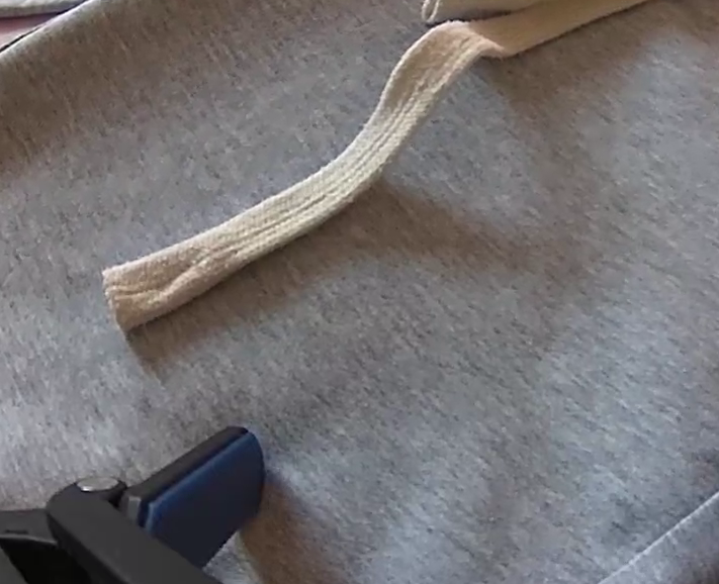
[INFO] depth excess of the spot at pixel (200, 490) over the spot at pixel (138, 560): 3.7 cm
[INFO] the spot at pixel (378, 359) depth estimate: 16.7 cm
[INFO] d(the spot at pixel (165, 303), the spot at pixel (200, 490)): 6.5 cm
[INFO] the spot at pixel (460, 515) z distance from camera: 14.7 cm
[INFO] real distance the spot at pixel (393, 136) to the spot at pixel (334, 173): 1.8 cm
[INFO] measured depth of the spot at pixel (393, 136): 18.5 cm
